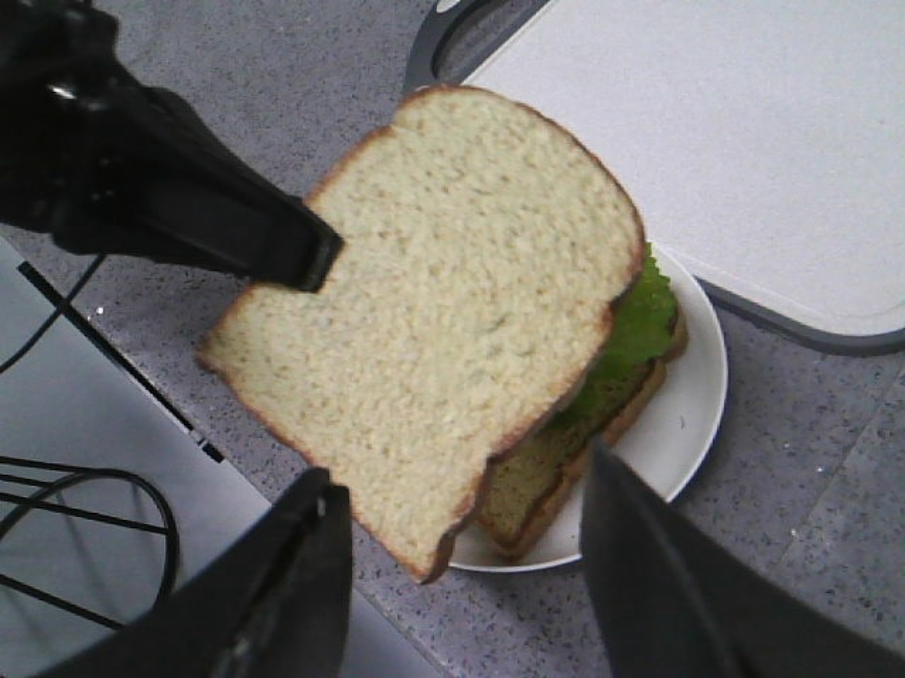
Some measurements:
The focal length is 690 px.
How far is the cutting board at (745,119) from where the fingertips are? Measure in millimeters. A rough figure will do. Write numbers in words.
three hundred forty-four millimetres
